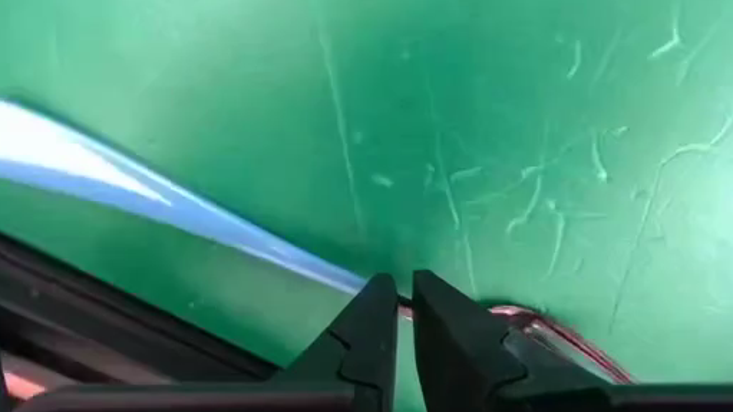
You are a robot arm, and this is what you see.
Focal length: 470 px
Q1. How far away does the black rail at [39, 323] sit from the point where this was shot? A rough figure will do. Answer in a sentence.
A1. The distance from the camera to the black rail at [39, 323] is 11 cm.

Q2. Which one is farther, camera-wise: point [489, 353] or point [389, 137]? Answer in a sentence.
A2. As for point [489, 353] and point [389, 137], the farther away is point [389, 137].

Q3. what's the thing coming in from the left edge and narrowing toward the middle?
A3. It's a glossy, pale blue tapered strip with a bright white highlight, though I can't tell exactly what it's part of.

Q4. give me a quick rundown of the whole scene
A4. Close-up of a scuffed, shiny green surface with black gripper jaws coming up from the bottom. A glossy blue strip tapers in from the left to the jaws, and a shiny object with a dark red edge sits to their right. A dark bar runs diagonally across the lower left.

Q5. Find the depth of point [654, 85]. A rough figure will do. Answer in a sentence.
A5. Along the camera's viewing axis, point [654, 85] is 10 cm out.

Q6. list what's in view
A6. green surface, black gripper jaws, glossy blue tapered strip, shiny dark-red-edged object, dark bar

